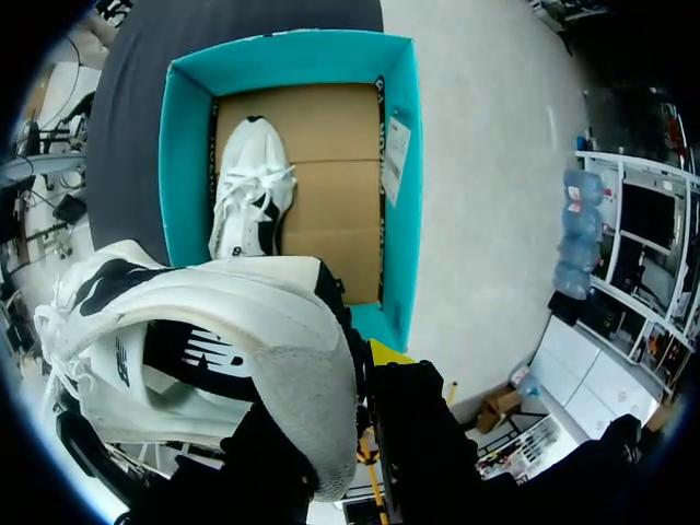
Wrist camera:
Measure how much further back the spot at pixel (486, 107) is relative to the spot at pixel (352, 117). With the spot at pixel (352, 117) set to zero depth, the spot at pixel (486, 107) sits at 72.8 cm.
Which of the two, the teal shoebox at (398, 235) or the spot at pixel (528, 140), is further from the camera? Between the spot at pixel (528, 140) and the teal shoebox at (398, 235), the one that lies farther from the camera is the spot at pixel (528, 140).
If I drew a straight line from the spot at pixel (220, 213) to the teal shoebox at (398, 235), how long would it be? Taking depth into account, the spot at pixel (220, 213) and the teal shoebox at (398, 235) are 22.7 cm apart.
